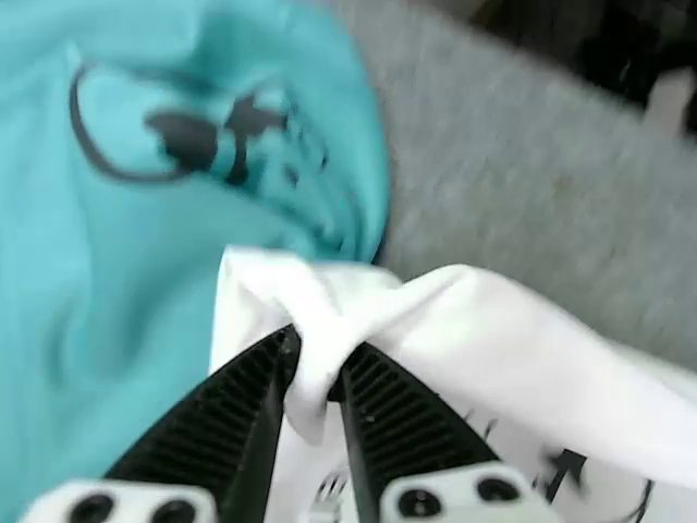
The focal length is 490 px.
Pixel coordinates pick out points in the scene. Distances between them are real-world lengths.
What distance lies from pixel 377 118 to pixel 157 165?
0.337ft

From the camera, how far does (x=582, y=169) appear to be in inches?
10.07

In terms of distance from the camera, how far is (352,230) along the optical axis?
0.212 metres

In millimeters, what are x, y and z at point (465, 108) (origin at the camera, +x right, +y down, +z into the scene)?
(66, -75, 254)

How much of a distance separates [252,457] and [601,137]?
25.1 centimetres

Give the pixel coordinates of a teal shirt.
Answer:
[164,184]

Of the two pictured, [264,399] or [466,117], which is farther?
[466,117]

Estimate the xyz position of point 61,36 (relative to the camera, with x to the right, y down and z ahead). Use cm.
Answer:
(-12.3, -9.8, 22.2)

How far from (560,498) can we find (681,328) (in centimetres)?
10.5

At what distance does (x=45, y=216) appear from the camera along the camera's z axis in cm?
20.7

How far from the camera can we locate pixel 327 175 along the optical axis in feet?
0.720

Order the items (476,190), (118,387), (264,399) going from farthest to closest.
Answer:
(476,190)
(118,387)
(264,399)

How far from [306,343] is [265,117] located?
0.134 meters

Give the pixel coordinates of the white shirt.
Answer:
(326, 316)

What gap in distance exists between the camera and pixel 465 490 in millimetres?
74

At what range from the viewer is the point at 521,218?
9.60 inches

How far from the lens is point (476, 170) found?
24.7cm

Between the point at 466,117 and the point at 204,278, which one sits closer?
the point at 204,278

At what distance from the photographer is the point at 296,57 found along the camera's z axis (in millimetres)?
227
